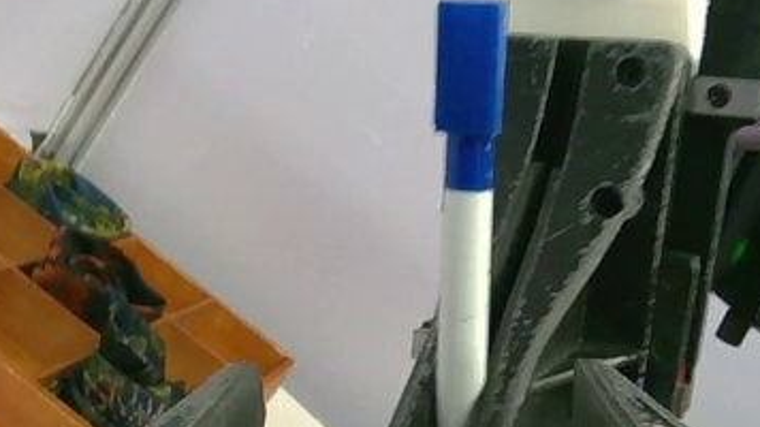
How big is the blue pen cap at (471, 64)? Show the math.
Physical size ≈ 2.2 cm
Endpoints: (468, 137), (474, 0)
Size in pixels = √((474 − 468)² + (137 − 0)²) = 137 px
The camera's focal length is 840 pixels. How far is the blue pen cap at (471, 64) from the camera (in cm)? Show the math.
Depth = focal length × physical size / size in pixels = 840 × 2.2 / 137 = 13.5 cm
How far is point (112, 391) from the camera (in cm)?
48.3
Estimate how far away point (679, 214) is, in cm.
22.0
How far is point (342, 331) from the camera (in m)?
0.82
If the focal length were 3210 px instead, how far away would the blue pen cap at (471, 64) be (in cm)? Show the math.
Depth = focal length × physical size / size in pixels = 3210 × 2.2 / 137 = 51.5 cm
